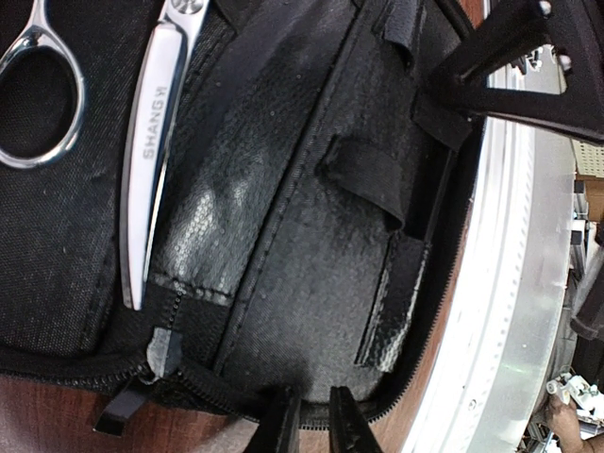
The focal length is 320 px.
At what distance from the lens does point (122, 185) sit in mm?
61

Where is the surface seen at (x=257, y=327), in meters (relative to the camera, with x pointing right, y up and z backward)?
(-0.015, -0.025, -0.085)

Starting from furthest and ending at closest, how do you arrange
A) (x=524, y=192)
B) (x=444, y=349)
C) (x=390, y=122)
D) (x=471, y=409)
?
(x=524, y=192), (x=471, y=409), (x=444, y=349), (x=390, y=122)

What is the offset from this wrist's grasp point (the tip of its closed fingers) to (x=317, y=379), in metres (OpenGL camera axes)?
(0.001, 0.003, -0.009)

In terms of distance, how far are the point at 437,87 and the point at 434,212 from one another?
5.8 centimetres

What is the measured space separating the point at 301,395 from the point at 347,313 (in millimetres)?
33

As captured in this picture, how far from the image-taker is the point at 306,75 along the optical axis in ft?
0.289

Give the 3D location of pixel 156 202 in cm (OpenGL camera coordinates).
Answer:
(-3.3, 0.7, -6.3)

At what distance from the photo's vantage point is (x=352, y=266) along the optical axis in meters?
0.107

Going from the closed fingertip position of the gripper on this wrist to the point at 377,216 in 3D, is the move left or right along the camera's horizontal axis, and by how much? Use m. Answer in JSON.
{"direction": "right", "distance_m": 0.023}

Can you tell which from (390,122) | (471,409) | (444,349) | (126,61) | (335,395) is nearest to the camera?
(126,61)

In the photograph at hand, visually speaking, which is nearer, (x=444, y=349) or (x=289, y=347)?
(x=289, y=347)

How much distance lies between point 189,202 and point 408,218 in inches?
3.44

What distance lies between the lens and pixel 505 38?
0.311 ft

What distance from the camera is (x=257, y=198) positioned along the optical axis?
0.270ft

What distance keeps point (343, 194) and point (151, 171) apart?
0.060 meters

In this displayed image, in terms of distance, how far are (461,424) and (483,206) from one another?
169mm

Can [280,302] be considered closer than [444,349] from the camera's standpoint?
Yes

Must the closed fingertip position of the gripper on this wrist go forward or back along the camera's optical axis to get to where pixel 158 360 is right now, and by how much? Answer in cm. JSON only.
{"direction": "back", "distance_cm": 2.9}

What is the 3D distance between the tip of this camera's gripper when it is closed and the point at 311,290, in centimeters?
3.6

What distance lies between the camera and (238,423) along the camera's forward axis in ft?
0.297

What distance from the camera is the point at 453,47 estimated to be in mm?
150

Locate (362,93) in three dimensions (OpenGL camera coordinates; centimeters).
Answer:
(1.9, 5.0, -10.3)

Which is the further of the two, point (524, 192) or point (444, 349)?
point (524, 192)

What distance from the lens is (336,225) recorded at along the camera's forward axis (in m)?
0.101

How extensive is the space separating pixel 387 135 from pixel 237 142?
0.061 metres

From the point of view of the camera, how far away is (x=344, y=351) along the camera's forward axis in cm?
10.9
